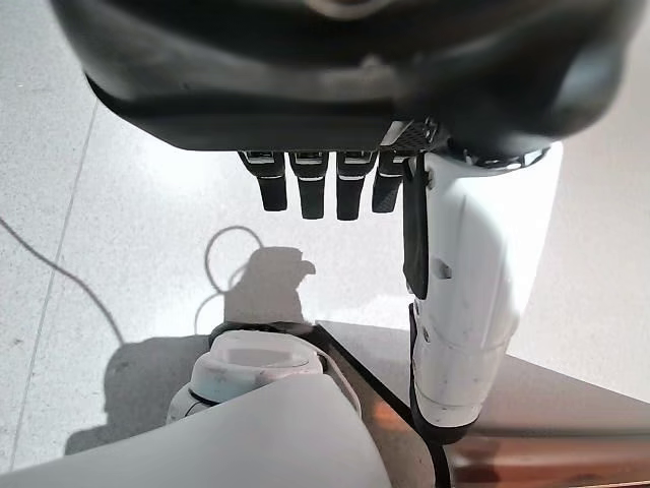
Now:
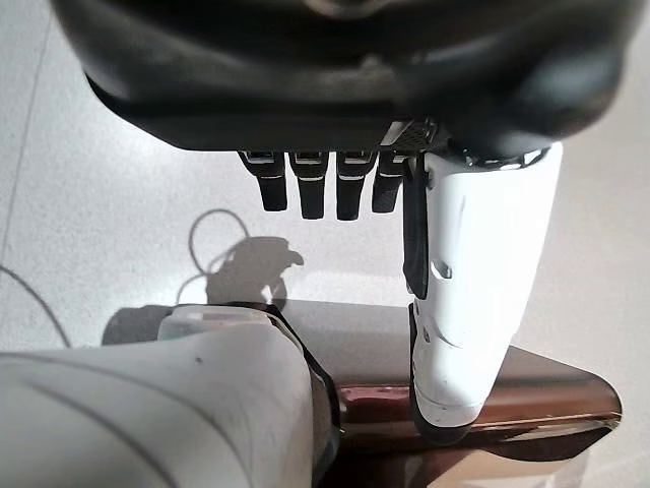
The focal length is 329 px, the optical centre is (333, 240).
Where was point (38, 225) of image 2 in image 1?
[91, 237]
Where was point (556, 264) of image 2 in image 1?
[618, 294]
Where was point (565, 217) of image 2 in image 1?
[625, 242]
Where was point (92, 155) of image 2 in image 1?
[147, 169]
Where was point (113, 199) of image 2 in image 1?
[164, 214]
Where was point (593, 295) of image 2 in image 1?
out of view
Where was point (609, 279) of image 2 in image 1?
out of view
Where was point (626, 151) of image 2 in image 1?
out of view
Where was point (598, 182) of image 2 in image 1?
out of view
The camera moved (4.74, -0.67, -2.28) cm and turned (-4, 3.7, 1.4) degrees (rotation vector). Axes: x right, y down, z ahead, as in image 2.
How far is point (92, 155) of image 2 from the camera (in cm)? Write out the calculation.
Same point in image 1: (147, 169)
Lens distortion: small
Corrected for the turn = (147, 169) rotated by (4, -3.7, -1.4) degrees = (112, 146)
Shift in x = 112 - 92 = 20 px
Pixels from centre = 112 - 333 = -221 px
Depth = (focal length * move right - pixels from centre * move ahead) / shift = (329 * 4.74 - (-221) * (-2.28)) / 20 = (1559.46 - 503.88) / 20 = 1055.58 / 20 = 52.8 cm
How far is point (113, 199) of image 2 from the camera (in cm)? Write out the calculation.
Same point in image 1: (164, 214)
Lens distortion: small
Corrected for the turn = (164, 214) rotated by (4, -3.7, -1.4) degrees = (134, 194)
Shift in x = 134 - 113 = 21 px
Pixels from centre = 134 - 333 = -199 px
Depth = (focal length * move right - pixels from centre * move ahead) / shift = (329 * 4.74 - (-199) * (-2.28)) / 21 = (1559.46 - 453.72) / 21 = 1105.74 / 21 = 52.7 cm
